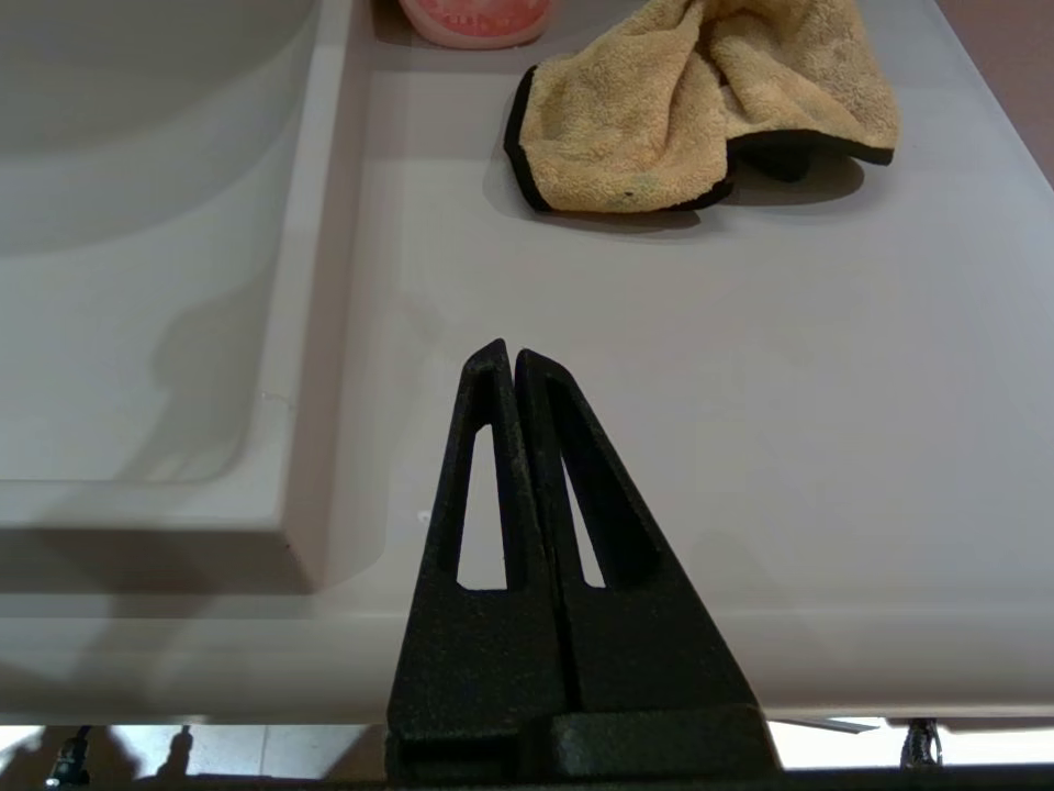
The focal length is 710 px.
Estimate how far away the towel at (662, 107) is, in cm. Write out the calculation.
True size ≈ 18.2 cm
Edge pixels: (504, 145), (873, 57)
Size in the image = √((873 − 504)² + (145 − 57)²) = 379 px
Distance from the camera = focal length × true size ÷ size in the image = 710 × 18.2 ÷ 379 = 34.1 cm
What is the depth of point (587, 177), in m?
0.332
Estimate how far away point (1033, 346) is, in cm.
32.5
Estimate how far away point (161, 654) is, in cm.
25.4
